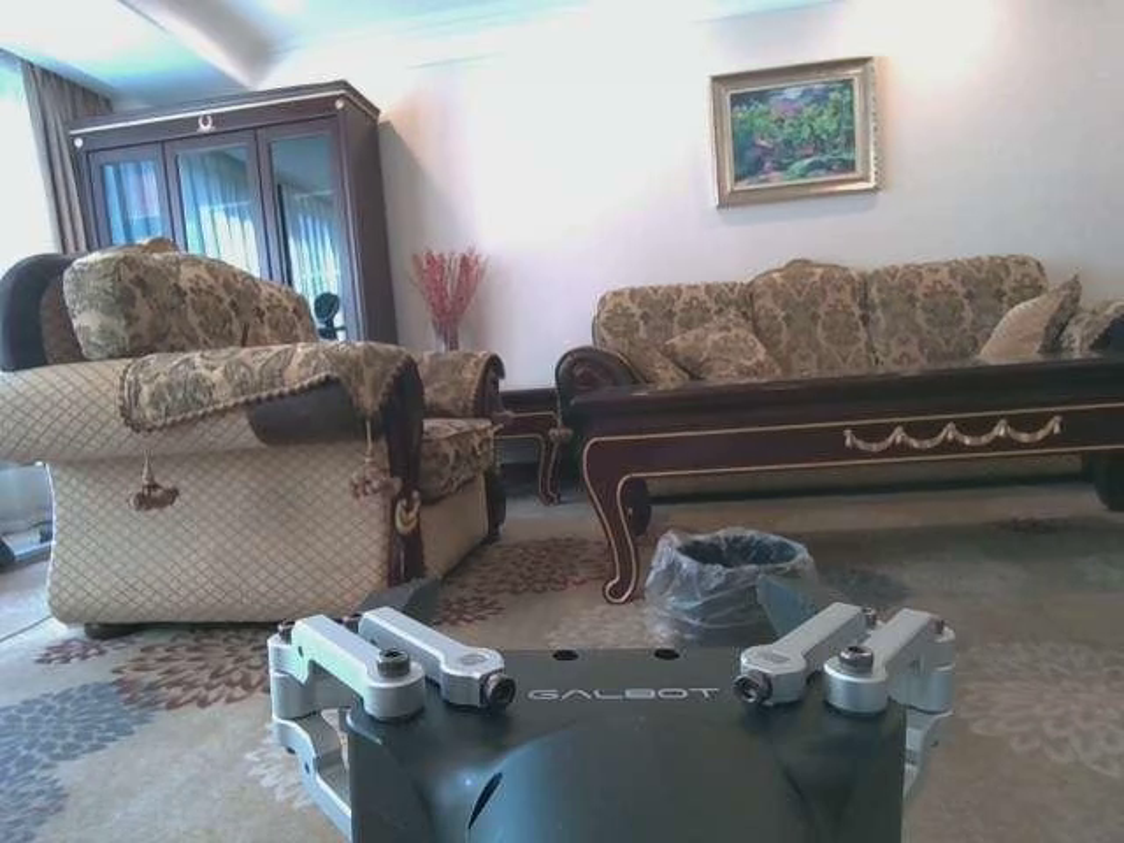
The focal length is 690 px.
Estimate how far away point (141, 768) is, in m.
1.085
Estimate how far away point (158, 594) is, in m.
1.616
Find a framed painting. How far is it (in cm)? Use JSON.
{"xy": [794, 127], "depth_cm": 344.7}
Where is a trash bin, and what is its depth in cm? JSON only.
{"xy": [699, 589], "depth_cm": 102.5}
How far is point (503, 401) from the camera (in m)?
2.934
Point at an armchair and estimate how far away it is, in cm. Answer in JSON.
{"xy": [274, 478], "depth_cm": 159.2}
